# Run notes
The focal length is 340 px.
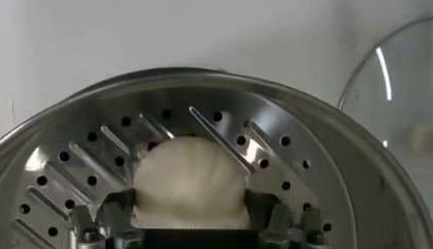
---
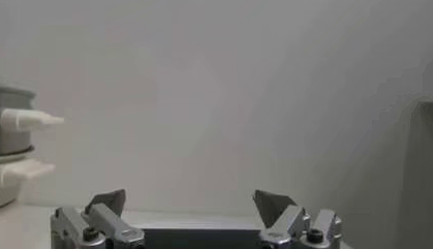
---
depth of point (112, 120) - 687 mm
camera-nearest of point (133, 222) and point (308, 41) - point (133, 222)
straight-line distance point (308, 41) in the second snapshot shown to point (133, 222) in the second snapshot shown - 524 mm
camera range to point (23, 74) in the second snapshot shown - 654 mm
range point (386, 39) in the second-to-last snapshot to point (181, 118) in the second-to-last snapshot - 308 mm
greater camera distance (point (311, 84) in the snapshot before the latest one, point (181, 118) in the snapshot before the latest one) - point (311, 84) in the snapshot before the latest one
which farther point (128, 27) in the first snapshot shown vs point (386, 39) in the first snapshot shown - point (386, 39) in the first snapshot shown
